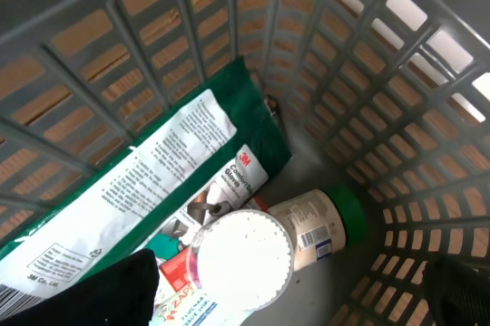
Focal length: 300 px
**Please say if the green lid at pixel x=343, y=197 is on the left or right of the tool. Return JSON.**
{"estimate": "right"}

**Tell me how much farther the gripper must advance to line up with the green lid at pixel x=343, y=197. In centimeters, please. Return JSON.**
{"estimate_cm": 17.6}

